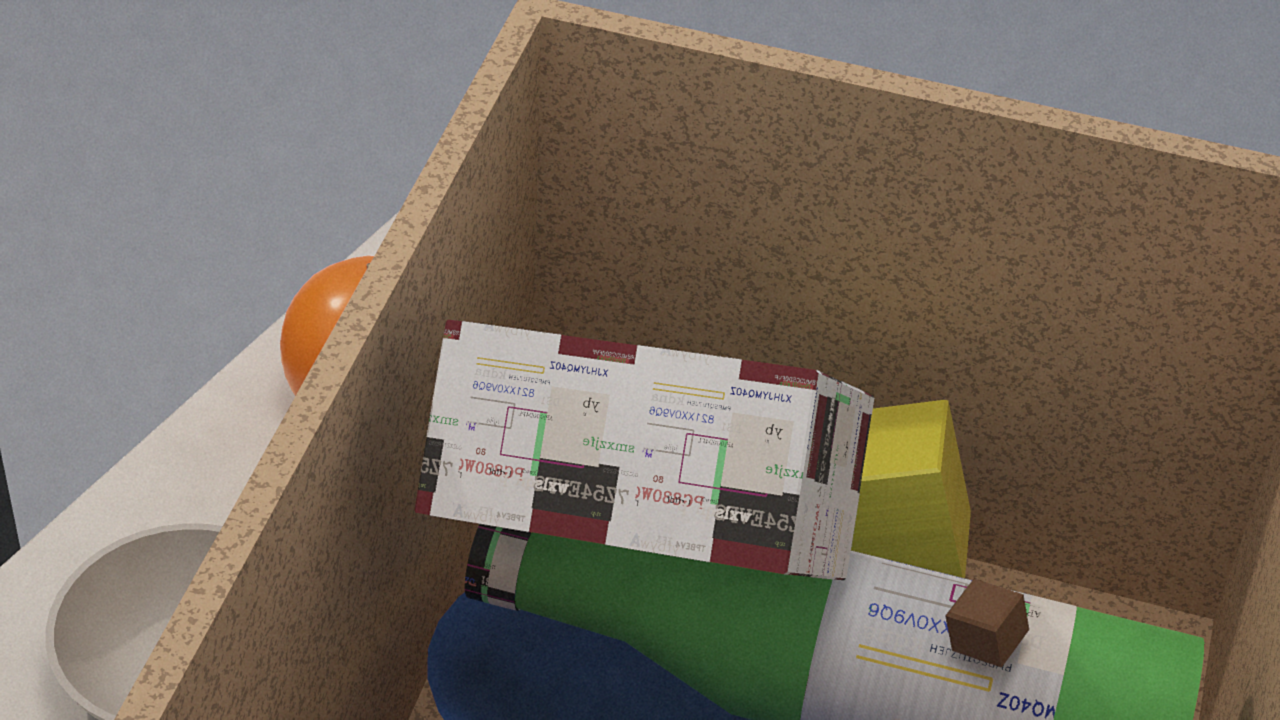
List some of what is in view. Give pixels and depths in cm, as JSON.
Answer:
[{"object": "box", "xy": [646, 449], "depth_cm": 67.4}]

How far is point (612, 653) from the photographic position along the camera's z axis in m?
0.835

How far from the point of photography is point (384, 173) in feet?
7.025

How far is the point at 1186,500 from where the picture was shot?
34.43 inches

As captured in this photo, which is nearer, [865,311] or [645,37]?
[645,37]

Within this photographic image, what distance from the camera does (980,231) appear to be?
0.816 metres

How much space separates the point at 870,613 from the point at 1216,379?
0.602 feet

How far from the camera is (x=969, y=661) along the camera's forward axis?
718 millimetres

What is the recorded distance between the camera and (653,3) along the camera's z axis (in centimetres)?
234.7

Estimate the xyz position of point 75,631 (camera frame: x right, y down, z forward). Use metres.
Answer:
(-0.207, 0.100, 0.863)

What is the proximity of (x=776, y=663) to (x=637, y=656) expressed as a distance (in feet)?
0.393

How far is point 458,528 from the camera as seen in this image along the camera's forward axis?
866 millimetres

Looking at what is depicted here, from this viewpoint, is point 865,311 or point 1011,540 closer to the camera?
point 865,311

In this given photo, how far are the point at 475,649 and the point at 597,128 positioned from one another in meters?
0.188

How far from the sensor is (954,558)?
81.1cm

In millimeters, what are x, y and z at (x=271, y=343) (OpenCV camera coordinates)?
(-156, -7, 999)

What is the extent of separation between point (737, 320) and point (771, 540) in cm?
22.7

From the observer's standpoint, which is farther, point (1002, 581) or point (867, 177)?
point (1002, 581)
